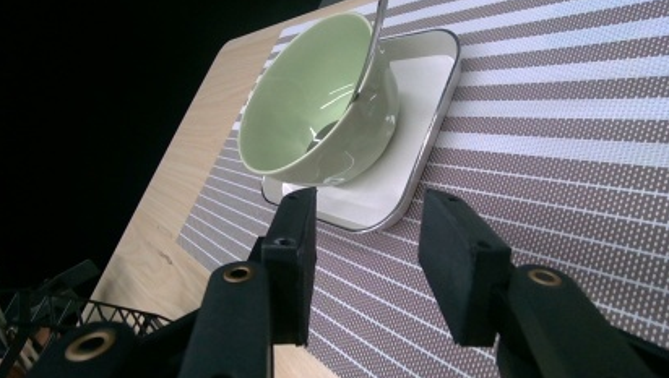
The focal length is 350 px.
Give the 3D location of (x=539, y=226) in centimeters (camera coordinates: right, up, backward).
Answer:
(9.9, -1.8, -16.9)

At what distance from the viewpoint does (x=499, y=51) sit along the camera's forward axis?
0.738ft

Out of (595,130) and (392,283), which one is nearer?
(595,130)

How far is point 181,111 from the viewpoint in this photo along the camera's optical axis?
46.51 inches

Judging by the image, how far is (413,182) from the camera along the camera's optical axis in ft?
0.694

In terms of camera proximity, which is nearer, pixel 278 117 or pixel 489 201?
pixel 489 201

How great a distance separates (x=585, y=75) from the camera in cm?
18.3

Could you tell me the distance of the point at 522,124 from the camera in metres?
0.196

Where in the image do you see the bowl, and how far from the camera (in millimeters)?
[315, 117], 290 millimeters

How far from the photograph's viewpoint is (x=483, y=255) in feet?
0.232

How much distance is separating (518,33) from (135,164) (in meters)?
1.152

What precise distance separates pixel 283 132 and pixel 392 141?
0.087 meters

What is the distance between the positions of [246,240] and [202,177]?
0.158m

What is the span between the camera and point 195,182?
450mm

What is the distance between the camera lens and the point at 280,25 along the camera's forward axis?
47.8 cm

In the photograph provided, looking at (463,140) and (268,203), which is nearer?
(463,140)

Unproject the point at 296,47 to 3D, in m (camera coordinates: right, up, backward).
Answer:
(-0.029, 0.107, -0.268)

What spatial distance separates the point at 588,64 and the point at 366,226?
153 millimetres
